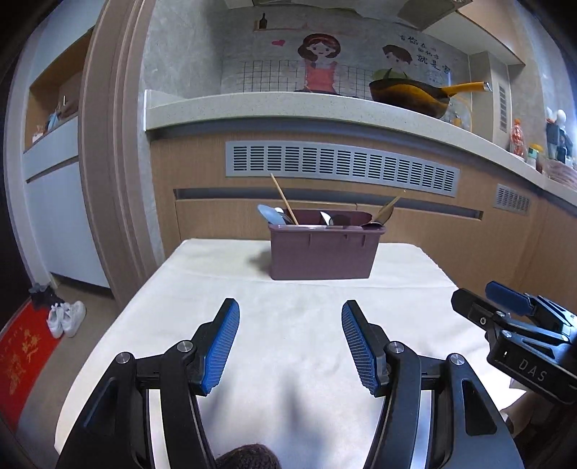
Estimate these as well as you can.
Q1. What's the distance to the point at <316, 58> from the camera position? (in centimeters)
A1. 75.4

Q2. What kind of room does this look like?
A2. A home kitchen or dining area

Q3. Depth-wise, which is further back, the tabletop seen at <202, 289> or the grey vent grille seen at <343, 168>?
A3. grey vent grille

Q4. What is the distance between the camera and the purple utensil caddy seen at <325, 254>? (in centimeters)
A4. 35.8

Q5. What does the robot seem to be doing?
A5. Possibly handling or sorting kitchen utensils

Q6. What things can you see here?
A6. A purple bin of utensils on a white-covered table, a dark wok with a yellow handle on a counter, vent grilles, white shoes, a red mat, cartoon wall decals and black-and-blue robot grippers.

